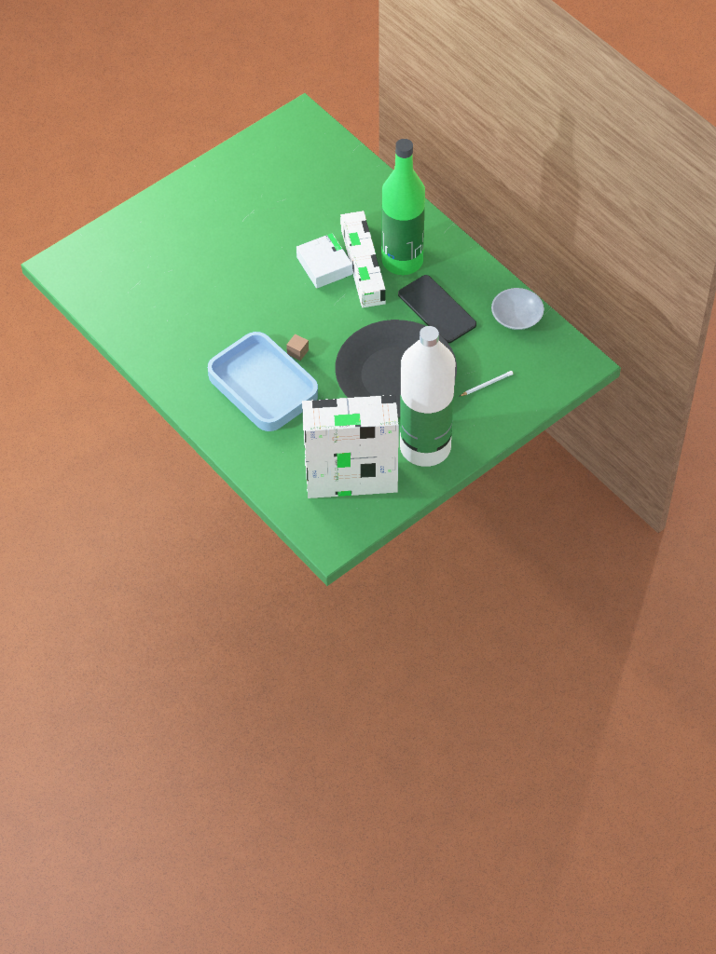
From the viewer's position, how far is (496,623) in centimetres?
416.0

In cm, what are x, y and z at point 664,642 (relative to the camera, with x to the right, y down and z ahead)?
(61.9, 33.5, 413.2)

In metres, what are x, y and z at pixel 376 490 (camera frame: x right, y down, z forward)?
(0.031, 0.023, 3.449)

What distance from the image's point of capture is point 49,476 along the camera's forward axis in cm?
437.3

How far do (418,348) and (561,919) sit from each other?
1.189 metres

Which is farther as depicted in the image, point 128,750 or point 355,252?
point 128,750

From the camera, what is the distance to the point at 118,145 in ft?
16.112

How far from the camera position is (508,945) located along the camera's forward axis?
3776 mm

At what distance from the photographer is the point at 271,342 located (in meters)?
3.608

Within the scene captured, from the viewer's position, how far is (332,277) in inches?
145.86

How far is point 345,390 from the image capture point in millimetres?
3551

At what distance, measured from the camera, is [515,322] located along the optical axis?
365.7cm

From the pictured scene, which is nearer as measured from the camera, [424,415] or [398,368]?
[424,415]

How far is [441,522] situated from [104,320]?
3.166 ft

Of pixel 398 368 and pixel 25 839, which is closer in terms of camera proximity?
pixel 398 368

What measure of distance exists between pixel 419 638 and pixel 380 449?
0.880 m

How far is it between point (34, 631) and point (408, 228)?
1191 millimetres
